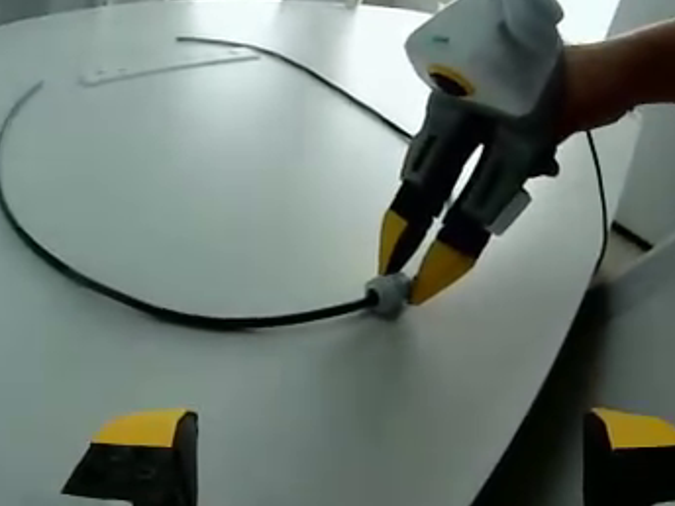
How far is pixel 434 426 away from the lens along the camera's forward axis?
0.672ft

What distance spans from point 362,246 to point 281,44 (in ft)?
1.887

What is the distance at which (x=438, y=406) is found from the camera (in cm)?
21.5

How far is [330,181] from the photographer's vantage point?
1.212 feet

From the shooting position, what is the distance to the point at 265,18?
35.46 inches

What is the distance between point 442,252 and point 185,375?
161mm

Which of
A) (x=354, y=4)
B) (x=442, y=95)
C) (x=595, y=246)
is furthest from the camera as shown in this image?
(x=354, y=4)

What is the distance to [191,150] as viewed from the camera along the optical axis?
1.189 ft

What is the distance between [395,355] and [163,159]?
25.8 cm

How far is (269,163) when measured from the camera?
1.216 feet

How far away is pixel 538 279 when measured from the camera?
32.0cm

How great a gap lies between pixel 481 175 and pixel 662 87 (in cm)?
15.4

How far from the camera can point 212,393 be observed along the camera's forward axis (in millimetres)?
196

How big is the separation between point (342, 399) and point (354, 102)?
0.429 m

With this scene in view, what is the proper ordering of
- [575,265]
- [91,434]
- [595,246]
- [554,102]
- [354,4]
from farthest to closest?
1. [354,4]
2. [595,246]
3. [575,265]
4. [554,102]
5. [91,434]

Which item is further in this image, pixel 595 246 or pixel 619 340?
pixel 595 246

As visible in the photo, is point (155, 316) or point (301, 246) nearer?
point (155, 316)

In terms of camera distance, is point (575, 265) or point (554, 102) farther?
point (575, 265)

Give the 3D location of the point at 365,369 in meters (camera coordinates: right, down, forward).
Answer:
(0.015, 0.066, 0.227)

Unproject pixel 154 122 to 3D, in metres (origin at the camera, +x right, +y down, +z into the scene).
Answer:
(-0.195, -0.132, 0.390)

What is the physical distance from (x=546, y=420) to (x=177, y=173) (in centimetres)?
33.7

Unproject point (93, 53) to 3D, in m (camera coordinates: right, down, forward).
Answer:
(-0.403, -0.306, 0.526)

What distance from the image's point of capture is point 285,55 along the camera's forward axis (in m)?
0.653
